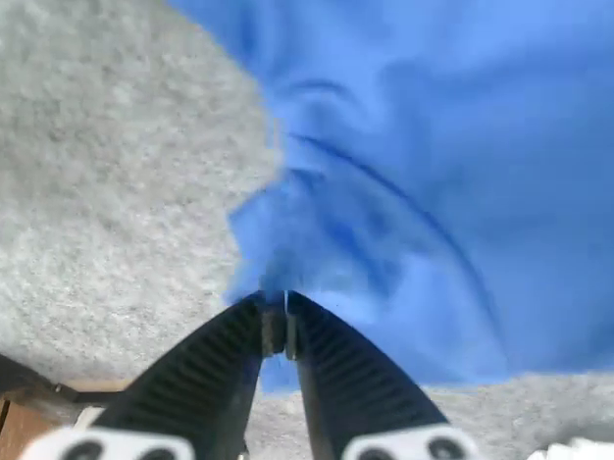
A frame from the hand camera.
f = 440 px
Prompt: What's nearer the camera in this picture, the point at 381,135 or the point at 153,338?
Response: The point at 381,135

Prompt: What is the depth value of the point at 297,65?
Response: 12.1 cm

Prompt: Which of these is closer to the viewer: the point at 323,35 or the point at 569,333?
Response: The point at 323,35

